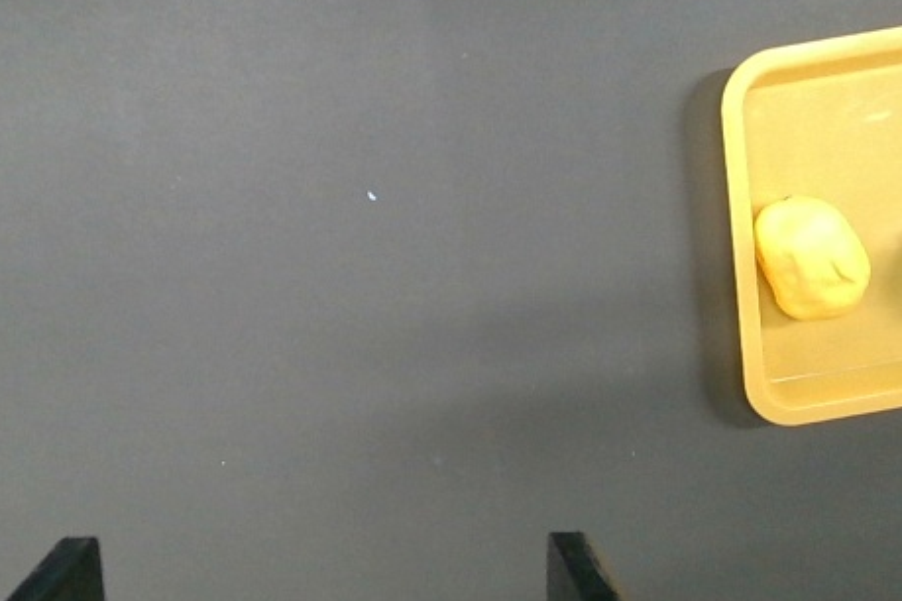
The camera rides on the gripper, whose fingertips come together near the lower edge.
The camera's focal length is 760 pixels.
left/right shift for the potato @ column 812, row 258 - right: 29 centimeters
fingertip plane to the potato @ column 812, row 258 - 33 centimeters
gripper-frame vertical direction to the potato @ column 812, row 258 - up
